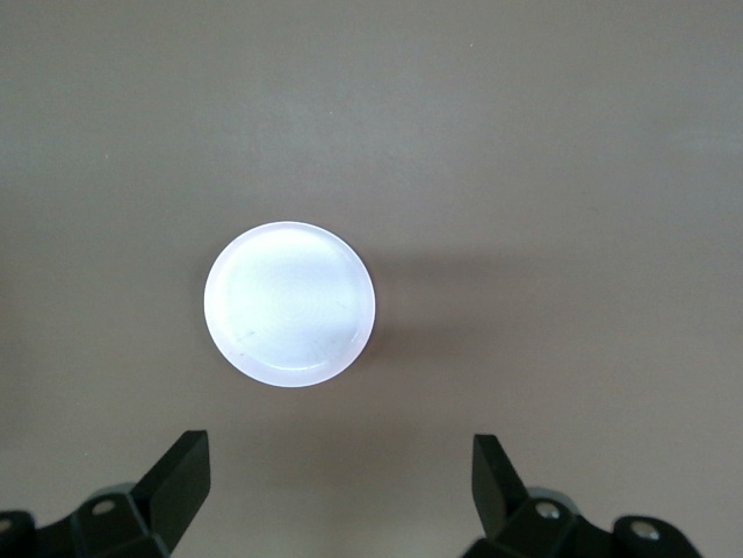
Is the gripper to the left of the white plate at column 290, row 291 in the image? No.
What is the distance between the camera and the white plate, in cm? 50.2 cm.
What vertical offset, in the gripper frame, lies between the white plate and the gripper's approach axis, in cm? 0.9 cm up.
